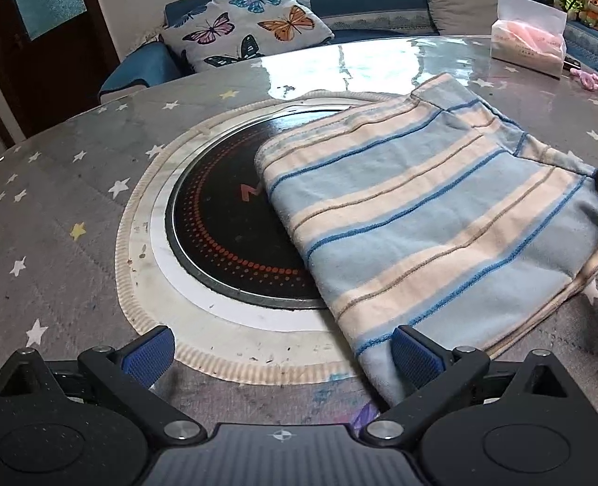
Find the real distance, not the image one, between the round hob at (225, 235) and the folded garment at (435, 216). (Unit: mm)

142 mm

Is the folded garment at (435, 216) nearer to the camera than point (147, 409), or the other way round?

Point (147, 409)

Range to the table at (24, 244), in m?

0.270 m

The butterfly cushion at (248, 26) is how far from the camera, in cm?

123.8 cm

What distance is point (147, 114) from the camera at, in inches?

16.3 in

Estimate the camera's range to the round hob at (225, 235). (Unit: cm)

24.2 cm

